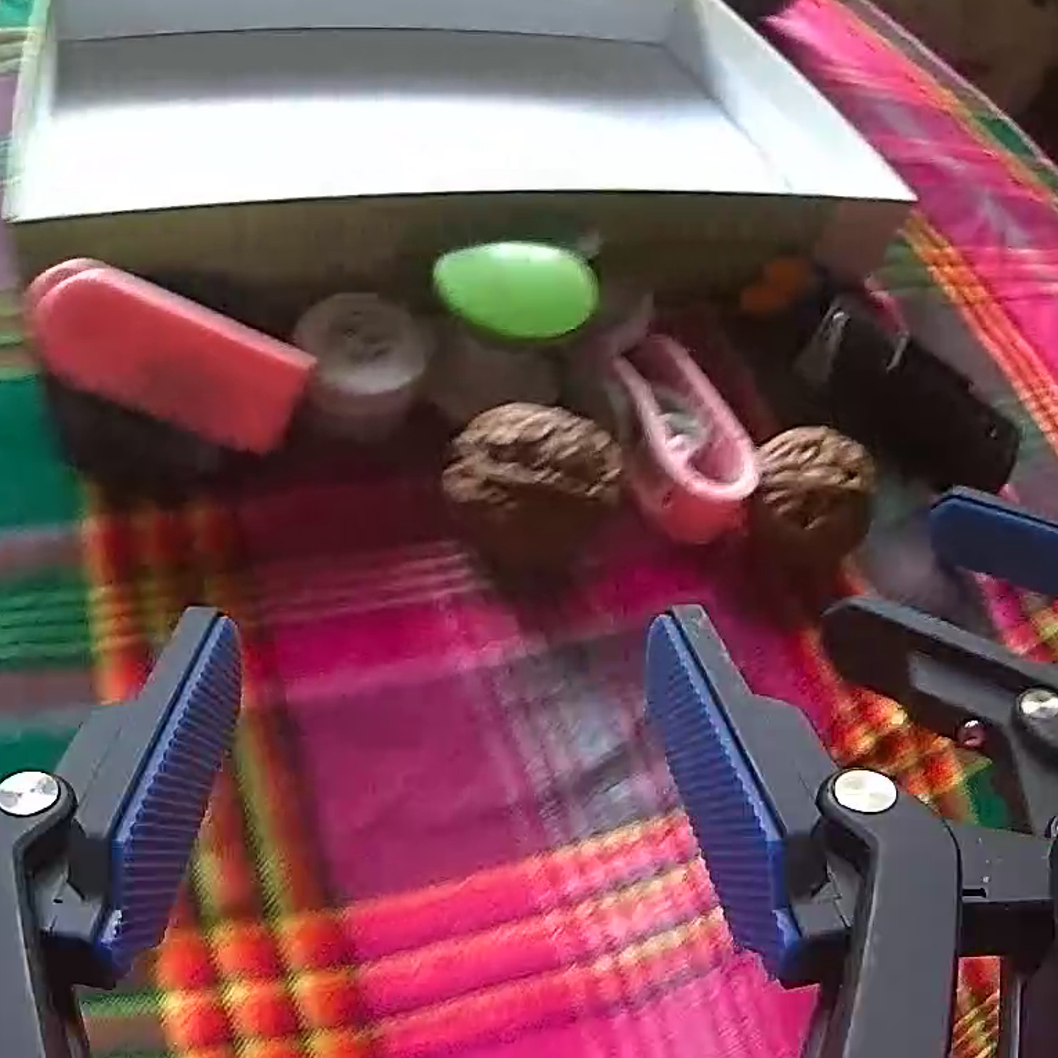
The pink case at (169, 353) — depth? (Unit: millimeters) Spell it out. One hundred twenty-nine millimetres
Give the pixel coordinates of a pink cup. Can't see any pink cup
